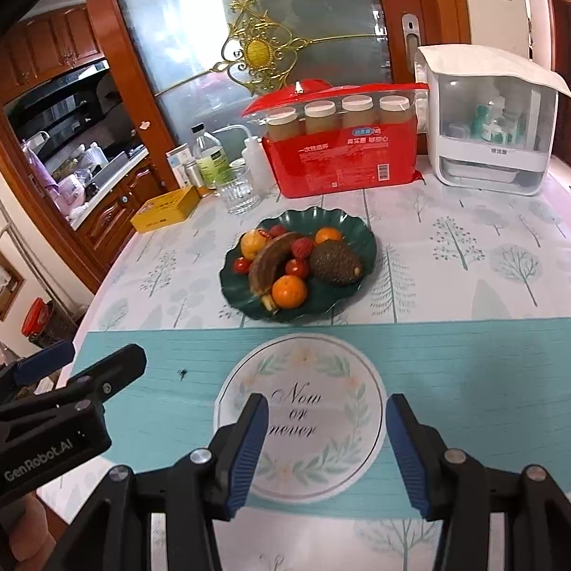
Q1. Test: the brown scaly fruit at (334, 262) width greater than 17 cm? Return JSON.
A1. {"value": false}

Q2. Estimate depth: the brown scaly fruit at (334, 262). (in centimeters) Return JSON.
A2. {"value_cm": 35.6}

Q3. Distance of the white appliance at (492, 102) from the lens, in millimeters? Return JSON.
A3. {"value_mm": 343}

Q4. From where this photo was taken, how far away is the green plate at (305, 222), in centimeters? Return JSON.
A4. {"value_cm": 47.6}

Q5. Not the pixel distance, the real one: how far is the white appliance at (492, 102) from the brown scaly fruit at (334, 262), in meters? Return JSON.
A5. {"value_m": 0.438}

